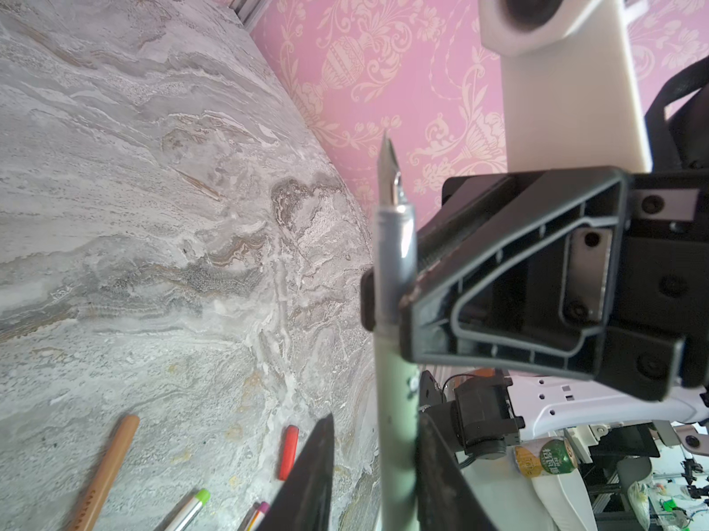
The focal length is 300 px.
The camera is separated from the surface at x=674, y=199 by 3 inches.
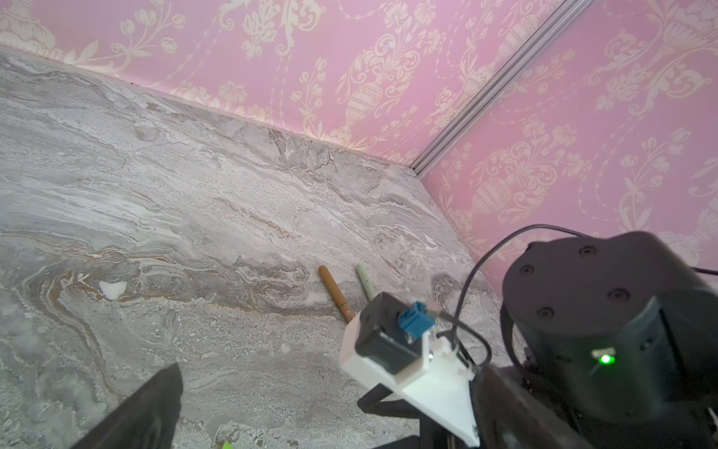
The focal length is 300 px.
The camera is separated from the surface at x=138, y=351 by 10 inches.
